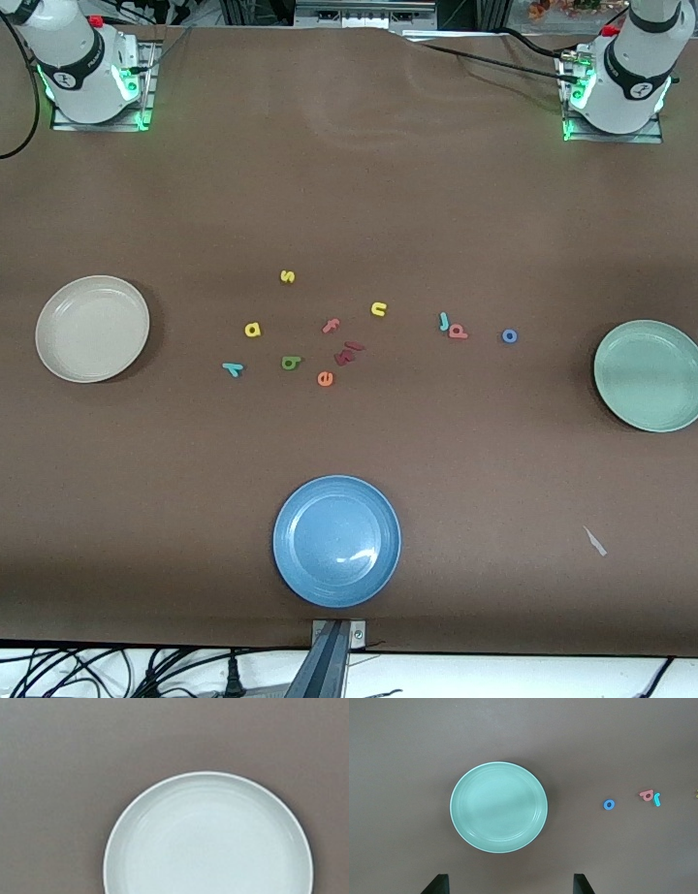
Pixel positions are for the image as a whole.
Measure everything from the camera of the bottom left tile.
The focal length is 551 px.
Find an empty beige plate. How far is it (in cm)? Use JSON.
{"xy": [207, 873], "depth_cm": 54.0}
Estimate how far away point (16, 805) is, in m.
0.536
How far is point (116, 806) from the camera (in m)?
0.535
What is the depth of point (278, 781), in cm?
53.1
